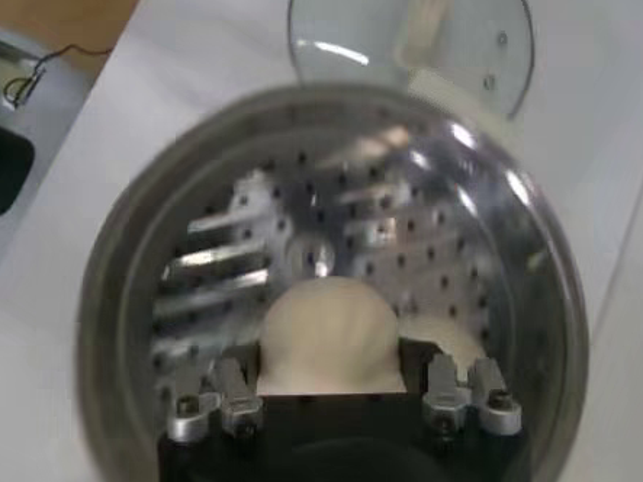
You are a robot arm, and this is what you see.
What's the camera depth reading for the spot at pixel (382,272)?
34.9 centimeters
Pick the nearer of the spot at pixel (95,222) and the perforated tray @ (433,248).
the perforated tray @ (433,248)
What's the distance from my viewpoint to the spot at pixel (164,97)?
49.1 centimeters
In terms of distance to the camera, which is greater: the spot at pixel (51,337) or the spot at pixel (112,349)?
the spot at pixel (51,337)
